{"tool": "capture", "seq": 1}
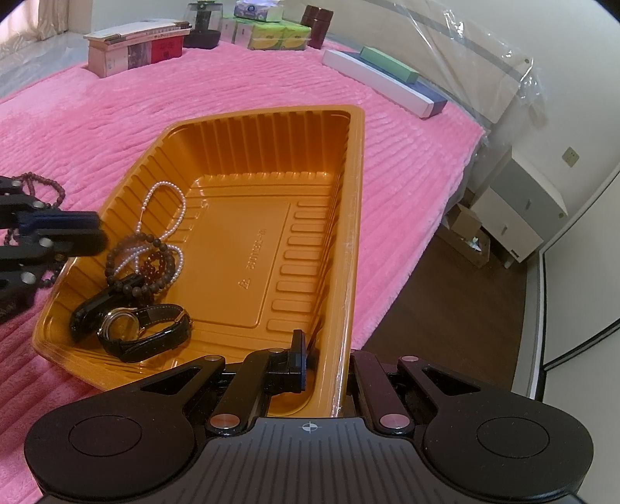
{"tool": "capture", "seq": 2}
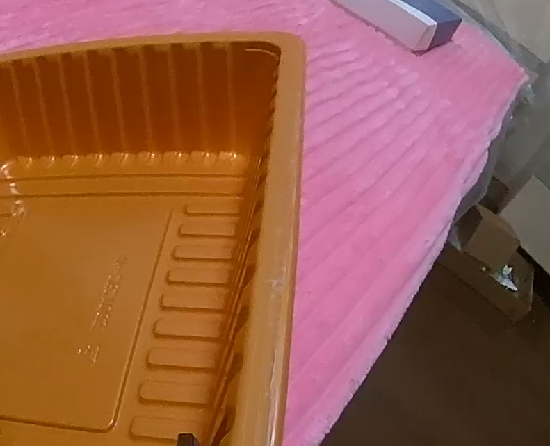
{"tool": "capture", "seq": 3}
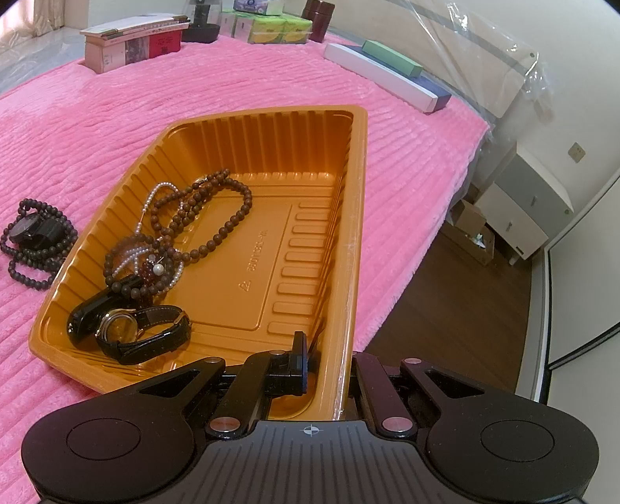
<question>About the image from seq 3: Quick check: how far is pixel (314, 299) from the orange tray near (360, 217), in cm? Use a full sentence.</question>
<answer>The straight-line distance between pixel (314, 299) and the orange tray near (360, 217) is 7.5 cm.</answer>
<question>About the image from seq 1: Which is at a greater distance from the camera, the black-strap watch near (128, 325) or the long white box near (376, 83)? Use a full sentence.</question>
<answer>In terms of distance to the camera, between the black-strap watch near (128, 325) and the long white box near (376, 83) the larger belongs to the long white box.</answer>
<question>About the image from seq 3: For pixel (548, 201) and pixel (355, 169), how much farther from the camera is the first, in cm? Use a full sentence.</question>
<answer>The camera's distance to pixel (548, 201) is greater than its distance to pixel (355, 169) by 84.5 cm.</answer>
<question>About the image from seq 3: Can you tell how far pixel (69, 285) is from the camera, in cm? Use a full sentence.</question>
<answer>The distance from the camera to pixel (69, 285) is 15.9 cm.</answer>
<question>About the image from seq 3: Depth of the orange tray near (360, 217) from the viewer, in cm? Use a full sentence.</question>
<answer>From the look of it, the orange tray near (360, 217) is 14.2 cm from the camera.</answer>
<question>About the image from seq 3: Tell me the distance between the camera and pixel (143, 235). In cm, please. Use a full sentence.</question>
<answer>The depth of pixel (143, 235) is 22.3 cm.</answer>
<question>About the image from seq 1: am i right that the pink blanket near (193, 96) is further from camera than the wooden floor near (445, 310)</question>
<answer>Nope.</answer>
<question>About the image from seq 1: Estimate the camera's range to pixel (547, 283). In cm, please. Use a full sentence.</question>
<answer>The distance between the lens and pixel (547, 283) is 112.1 cm.</answer>
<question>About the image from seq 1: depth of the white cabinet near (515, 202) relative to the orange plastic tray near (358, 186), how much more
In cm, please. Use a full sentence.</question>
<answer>The camera's distance to the white cabinet near (515, 202) is greater than its distance to the orange plastic tray near (358, 186) by 92.9 cm.</answer>
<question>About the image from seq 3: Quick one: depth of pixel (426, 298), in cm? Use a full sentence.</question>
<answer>The photo places pixel (426, 298) at a depth of 100.2 cm.</answer>
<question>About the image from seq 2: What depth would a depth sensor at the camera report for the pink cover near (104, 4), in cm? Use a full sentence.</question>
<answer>The pink cover near (104, 4) appears at a camera distance of 49.9 cm.</answer>
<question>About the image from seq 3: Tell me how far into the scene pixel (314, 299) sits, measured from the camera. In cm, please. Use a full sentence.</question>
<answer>The camera sees pixel (314, 299) at a depth of 19.6 cm.</answer>
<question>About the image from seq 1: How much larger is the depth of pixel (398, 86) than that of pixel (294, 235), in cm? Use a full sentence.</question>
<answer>From the camera, pixel (398, 86) is more distant than pixel (294, 235) by 41.8 cm.</answer>
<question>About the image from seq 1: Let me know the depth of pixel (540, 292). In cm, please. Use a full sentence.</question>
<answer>Pixel (540, 292) lies at roughly 110.2 cm from the camera.</answer>
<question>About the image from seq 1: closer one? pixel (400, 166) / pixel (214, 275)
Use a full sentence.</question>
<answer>Between pixel (400, 166) and pixel (214, 275), the one that comes first in depth is pixel (214, 275).</answer>
